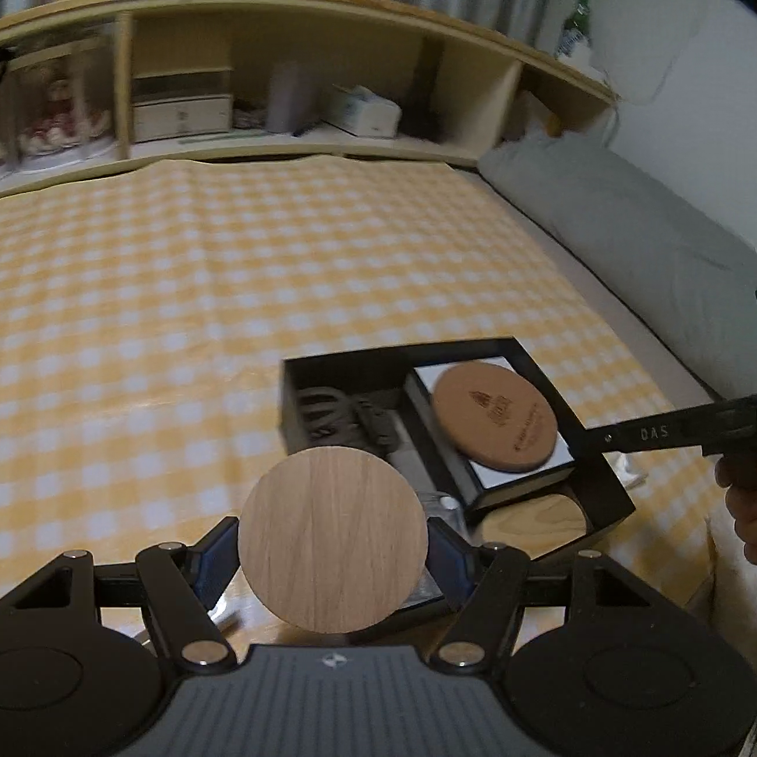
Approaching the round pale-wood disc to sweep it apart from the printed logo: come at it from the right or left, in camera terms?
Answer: Right.
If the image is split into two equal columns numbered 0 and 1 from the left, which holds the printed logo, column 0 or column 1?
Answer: Column 1.
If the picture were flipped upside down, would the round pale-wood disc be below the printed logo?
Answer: No.
